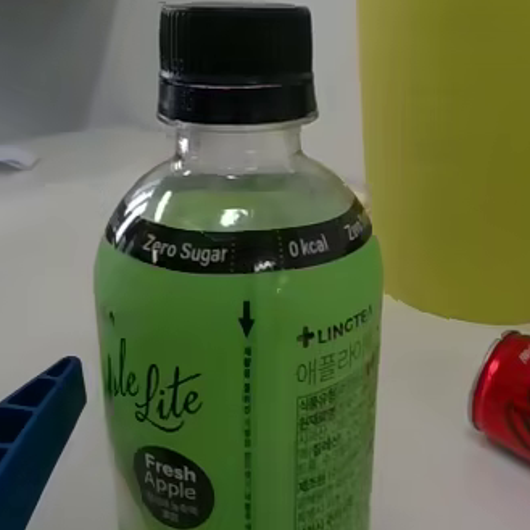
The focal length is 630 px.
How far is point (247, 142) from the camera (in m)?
0.122
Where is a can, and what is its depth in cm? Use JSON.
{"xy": [513, 397], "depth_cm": 28.0}
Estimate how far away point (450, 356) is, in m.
0.379
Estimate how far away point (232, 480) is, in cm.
12.4
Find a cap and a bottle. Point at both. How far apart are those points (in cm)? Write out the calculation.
Cap: pixel (215, 63), depth ≈ 11.6 cm
Bottle: pixel (239, 314), depth ≈ 11.4 cm
Difference across the image ≈ 4.6 cm
Depth difference = 11.6 − 11.4 = 0.2 cm
Distance = √(difference across the image² + depth difference²) = √(4.6² + 0.2²) = 4.6 cm
